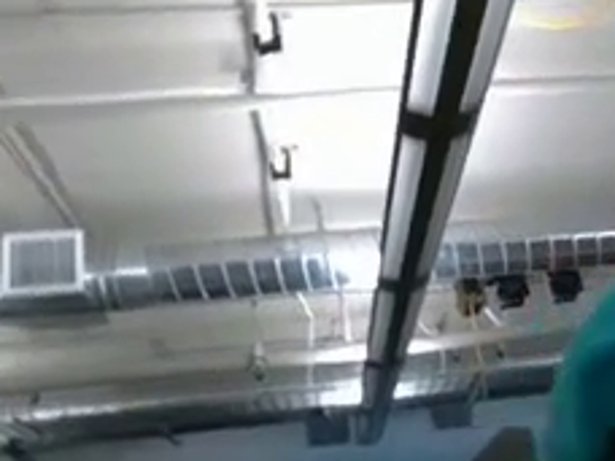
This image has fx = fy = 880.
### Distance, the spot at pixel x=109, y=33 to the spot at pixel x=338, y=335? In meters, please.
2.331 m

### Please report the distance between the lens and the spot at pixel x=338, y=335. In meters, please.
5.027 m

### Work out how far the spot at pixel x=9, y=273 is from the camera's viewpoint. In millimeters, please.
4227 mm

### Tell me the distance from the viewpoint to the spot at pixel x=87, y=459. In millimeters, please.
5268 mm

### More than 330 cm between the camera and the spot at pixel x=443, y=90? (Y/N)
N

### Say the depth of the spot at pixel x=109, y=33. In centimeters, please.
327.9 cm

